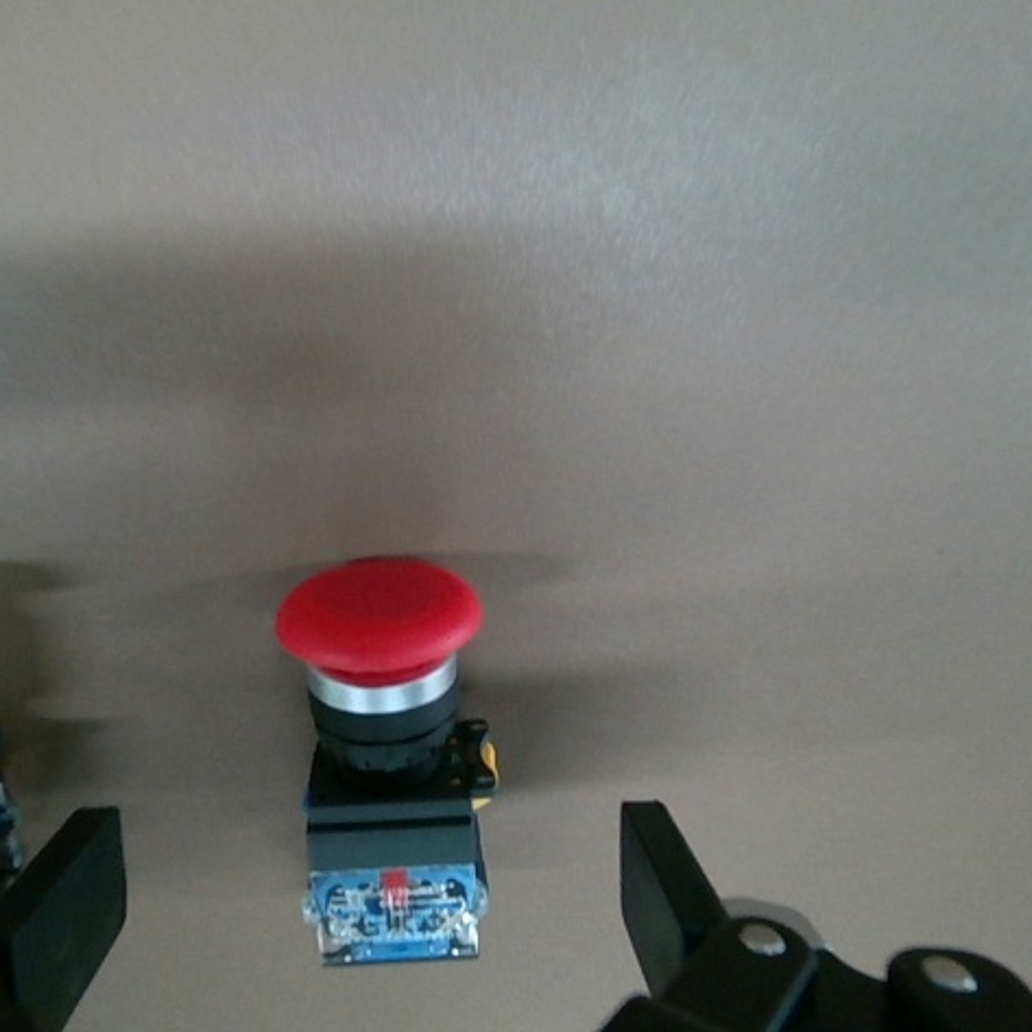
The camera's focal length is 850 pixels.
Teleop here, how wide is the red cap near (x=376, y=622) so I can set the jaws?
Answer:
about 1.5 in
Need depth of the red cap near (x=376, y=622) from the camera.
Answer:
about 6.3 in
